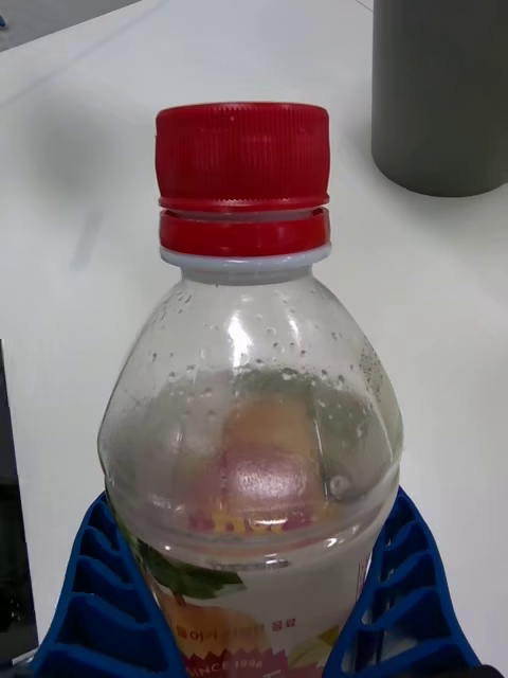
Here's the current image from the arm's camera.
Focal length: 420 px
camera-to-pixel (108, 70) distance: 60.8 centimeters.
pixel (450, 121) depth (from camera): 33.8 centimeters.
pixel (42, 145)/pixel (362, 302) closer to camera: Pixel (362, 302).
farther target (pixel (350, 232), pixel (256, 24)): Pixel (256, 24).
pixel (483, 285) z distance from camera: 35.5 centimeters.
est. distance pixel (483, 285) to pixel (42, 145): 54.0 centimeters.
